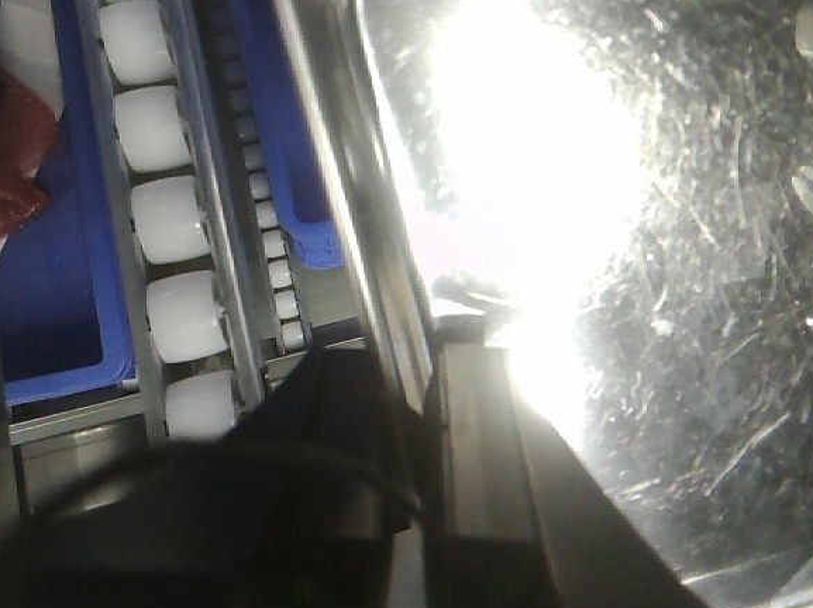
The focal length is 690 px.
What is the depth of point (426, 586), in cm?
8.5
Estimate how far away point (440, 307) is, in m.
0.133
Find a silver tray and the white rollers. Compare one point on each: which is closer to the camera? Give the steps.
Silver tray: at (696, 294), depth ≈ 14.6 cm
White rollers: at (175, 221), depth ≈ 27.9 cm
Comparison: 14.6 < 27.9
Closer: silver tray
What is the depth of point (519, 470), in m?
0.083
